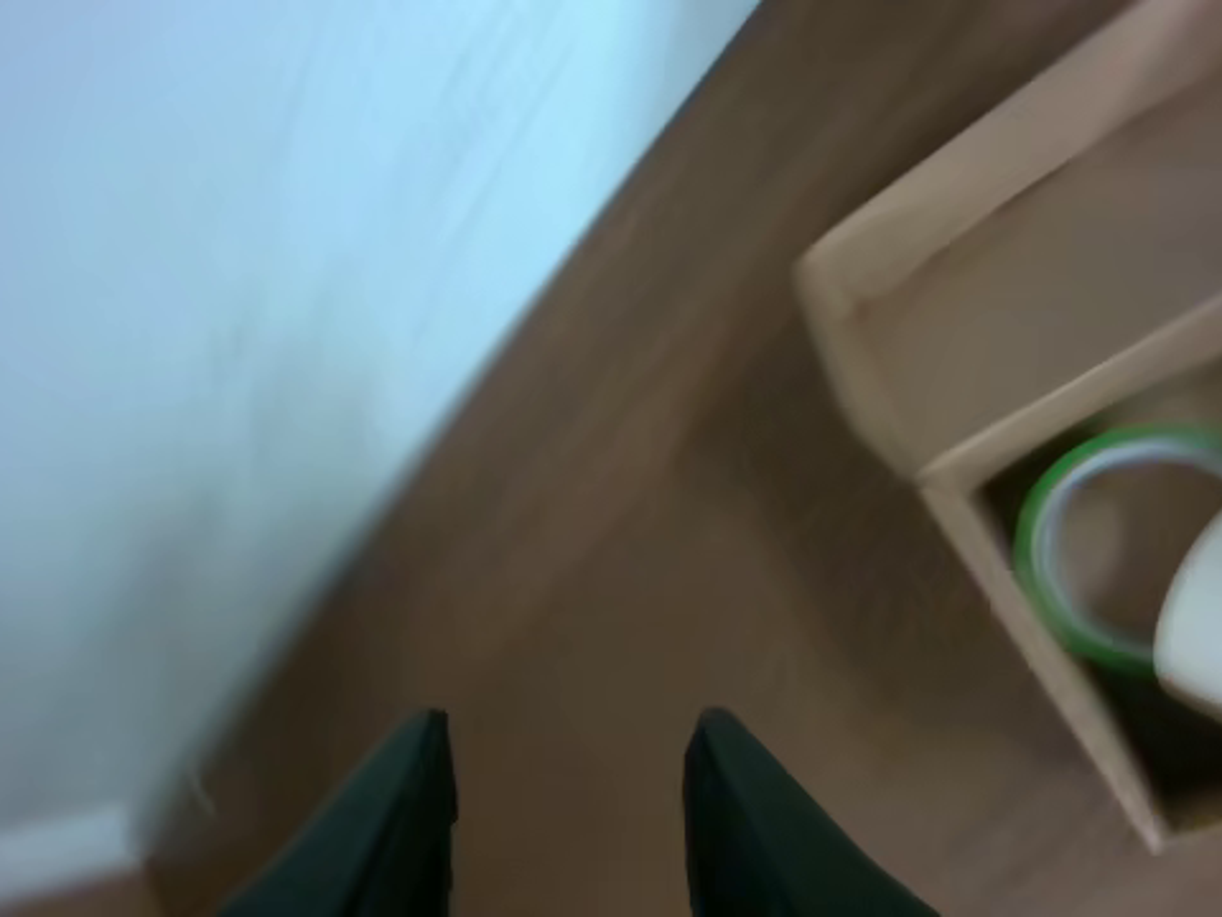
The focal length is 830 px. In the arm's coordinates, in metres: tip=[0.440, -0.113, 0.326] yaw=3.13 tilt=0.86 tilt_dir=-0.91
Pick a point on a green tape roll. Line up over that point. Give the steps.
Green tape roll: pixel (1202, 449)
Going straight down, the gripper lands at: (1027, 653)
Gap right in the image: about 0.069 m
Gap up in the image: about 0.075 m
Image right, in the arm's axes = (cos(yaw), sin(yaw)) = (cos(3.13), sin(3.13)) = (-1.000, 0.012)
Image up, in the arm's axes = (-sin(yaw), cos(yaw)) = (-0.012, -1.000)
Move = gap right * image right + gap up * image up = 0.069 * (-1.000, 0.012) + 0.075 * (-0.012, -1.000) = (-0.070, -0.074) m
Goal = tip + move = (0.440, -0.113) + (-0.070, -0.074) = (0.370, -0.187) m
Length of the move = sqrt((-0.070)^2 + (-0.074)^2) = 0.102 m
Lined up before the move (within 0.02 m)? 0.102 >= 0.02, so no
